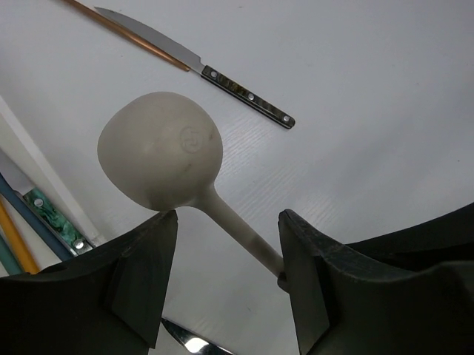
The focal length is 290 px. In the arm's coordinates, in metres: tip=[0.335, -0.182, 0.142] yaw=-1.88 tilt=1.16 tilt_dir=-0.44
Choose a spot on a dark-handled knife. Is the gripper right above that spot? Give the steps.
Dark-handled knife: pixel (248, 95)
Spot straight below the gripper: (227, 213)
Error right in the picture ≈ 0.055 m
Error up in the picture ≈ 0.148 m
Picture right, in the arm's axes = (cos(yaw), sin(yaw)) = (cos(-1.88), sin(-1.88)) = (-0.304, -0.953)
Picture up, in the arm's axes = (-sin(yaw), cos(yaw)) = (0.953, -0.304)
Move = error right × picture right + error up × picture up = 0.055 × (-0.304, -0.953) + 0.148 × (0.953, -0.304) = (0.124, -0.097) m
New position = tip + move = (0.335, -0.182) + (0.124, -0.097) = (0.459, -0.279) m
Length of the move = √(0.124² + (-0.097)²) = 0.157 m
Lined up (within 0.02 m)? 0.157 ≥ 0.02, so no
